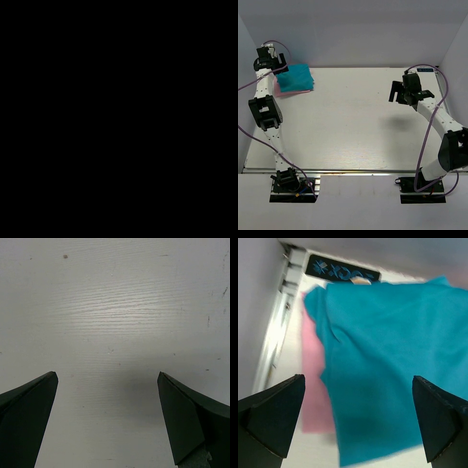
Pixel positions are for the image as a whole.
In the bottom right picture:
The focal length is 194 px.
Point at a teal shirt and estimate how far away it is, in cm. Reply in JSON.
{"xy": [407, 356], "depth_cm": 25.2}
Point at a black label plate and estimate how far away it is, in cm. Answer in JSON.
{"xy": [342, 273], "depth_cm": 28.0}
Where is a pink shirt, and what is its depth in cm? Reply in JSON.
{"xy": [314, 385], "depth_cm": 26.8}
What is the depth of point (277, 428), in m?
0.105
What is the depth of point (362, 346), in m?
0.248
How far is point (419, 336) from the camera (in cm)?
25.6
